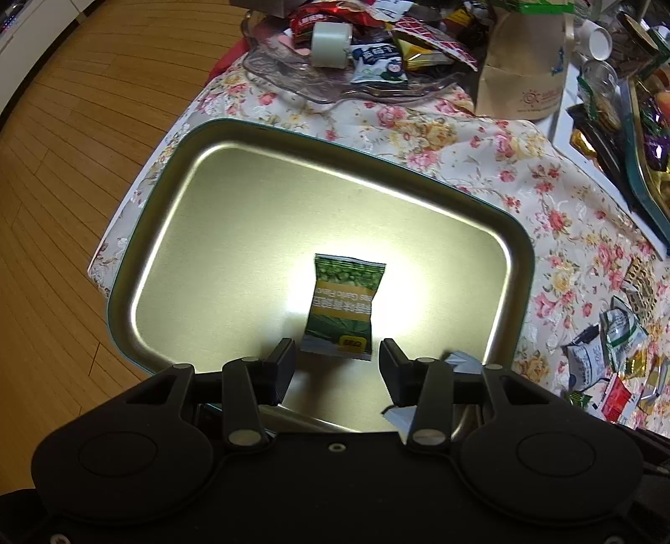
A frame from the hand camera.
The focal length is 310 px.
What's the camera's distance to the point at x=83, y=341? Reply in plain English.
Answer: It's roughly 53.1 cm from the lens.
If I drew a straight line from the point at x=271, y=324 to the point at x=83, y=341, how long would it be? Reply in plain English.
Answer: About 63.2 cm, straight-line.
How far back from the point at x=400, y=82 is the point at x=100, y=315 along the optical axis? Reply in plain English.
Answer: The point at x=100, y=315 is 29.9 cm farther back.
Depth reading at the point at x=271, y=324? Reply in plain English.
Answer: Approximately 23.1 cm.
